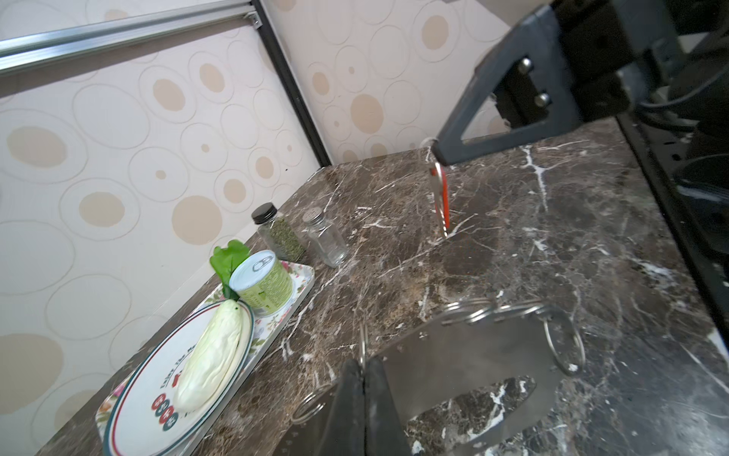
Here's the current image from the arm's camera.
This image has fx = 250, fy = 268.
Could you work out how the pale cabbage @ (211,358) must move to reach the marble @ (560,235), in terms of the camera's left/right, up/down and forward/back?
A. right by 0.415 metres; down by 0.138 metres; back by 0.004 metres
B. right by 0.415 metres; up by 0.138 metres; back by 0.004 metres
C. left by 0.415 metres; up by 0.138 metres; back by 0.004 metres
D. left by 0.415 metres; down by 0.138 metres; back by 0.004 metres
B
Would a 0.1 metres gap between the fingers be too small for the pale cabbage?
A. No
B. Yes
A
